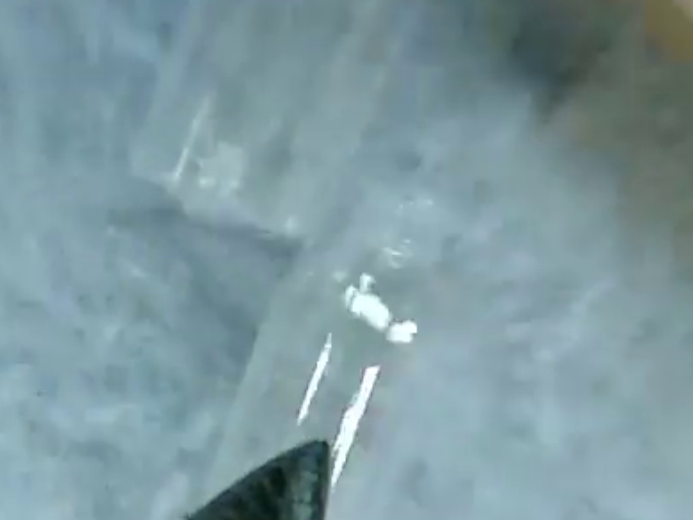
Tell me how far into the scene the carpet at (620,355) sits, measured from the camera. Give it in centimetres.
18.4
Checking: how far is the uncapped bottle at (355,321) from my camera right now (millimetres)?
190
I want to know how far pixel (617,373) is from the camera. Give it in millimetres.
185
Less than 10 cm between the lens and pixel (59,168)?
No.
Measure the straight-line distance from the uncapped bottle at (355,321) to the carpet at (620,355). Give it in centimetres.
6.3
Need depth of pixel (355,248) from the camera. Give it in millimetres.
187
